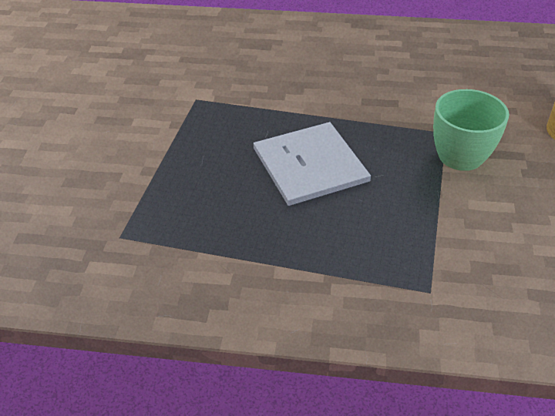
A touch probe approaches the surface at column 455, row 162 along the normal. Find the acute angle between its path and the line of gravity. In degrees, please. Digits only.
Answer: 70
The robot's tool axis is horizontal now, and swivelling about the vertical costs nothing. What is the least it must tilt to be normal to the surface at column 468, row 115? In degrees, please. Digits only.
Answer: 11
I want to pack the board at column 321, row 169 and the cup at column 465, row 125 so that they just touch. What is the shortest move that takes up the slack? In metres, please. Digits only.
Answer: 0.099
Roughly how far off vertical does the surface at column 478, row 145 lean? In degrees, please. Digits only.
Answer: 5
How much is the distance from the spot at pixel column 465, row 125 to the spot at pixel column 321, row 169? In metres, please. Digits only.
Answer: 0.213
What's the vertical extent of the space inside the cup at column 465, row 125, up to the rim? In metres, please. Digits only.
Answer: 0.074
